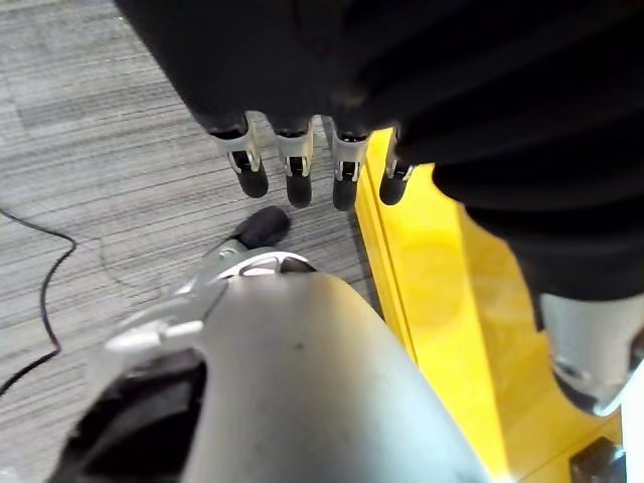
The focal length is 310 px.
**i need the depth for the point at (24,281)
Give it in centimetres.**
The camera is 52.3 cm from the point at (24,281).

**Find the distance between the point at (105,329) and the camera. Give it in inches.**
Close to 22.4 in.

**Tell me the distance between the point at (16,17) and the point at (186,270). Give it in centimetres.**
45.8 cm or so.

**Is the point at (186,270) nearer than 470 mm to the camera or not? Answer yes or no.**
No.

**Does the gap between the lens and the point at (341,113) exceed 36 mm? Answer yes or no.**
Yes.

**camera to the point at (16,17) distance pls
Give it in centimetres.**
I'd estimate 45.9 cm.

